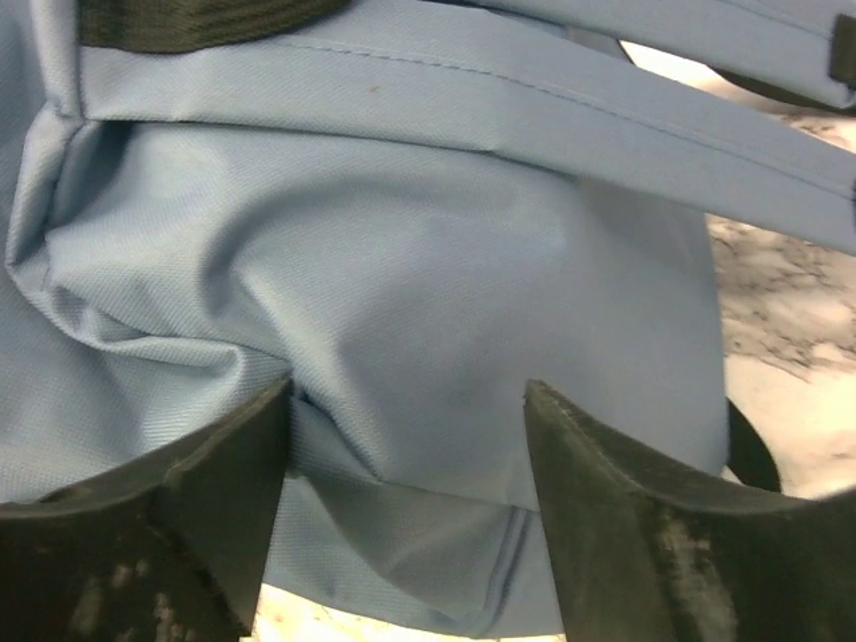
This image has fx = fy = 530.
Operator: Is the separation between the black strap at (131, 26) and the tool tip below 7 centimeters?
Robot: No
Operator: Does the TCP fall short of the bag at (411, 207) after 7.9 centimeters along its heading?
Robot: No
